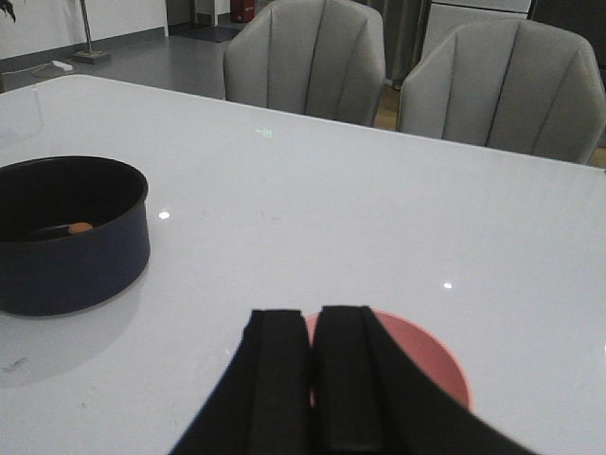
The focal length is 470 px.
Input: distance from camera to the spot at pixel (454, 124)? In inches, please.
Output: 49.6 inches
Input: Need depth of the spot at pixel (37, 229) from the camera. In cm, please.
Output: 51.4 centimetres
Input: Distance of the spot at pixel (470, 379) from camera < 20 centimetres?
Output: No
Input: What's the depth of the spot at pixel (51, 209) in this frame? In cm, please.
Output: 52.0 centimetres
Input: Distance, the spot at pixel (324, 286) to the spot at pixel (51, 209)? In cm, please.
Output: 31.3 centimetres
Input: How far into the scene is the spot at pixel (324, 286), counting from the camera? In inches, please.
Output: 19.1 inches
